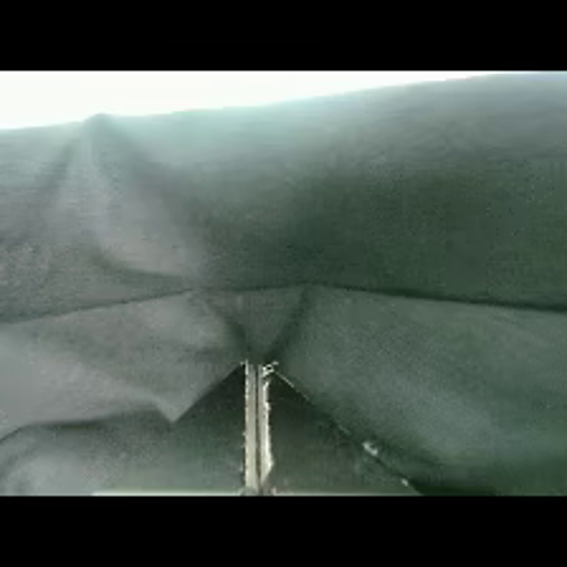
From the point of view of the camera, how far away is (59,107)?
178mm

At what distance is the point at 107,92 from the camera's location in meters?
0.188

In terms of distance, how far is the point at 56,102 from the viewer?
17.8 cm

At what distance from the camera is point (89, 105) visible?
185 mm
